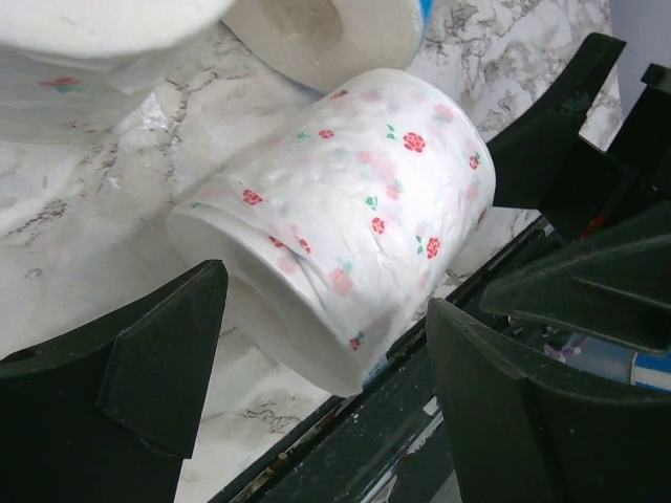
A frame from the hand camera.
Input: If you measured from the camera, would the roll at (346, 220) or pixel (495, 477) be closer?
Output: pixel (495, 477)
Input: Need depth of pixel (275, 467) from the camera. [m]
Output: The camera is 0.26 m from pixel (275, 467).
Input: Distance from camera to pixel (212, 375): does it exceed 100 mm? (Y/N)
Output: Y
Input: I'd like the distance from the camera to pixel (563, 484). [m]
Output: The depth is 0.07 m.
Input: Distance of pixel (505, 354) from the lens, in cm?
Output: Its depth is about 9 cm.
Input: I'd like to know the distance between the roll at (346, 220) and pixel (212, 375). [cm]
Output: approx 13 cm
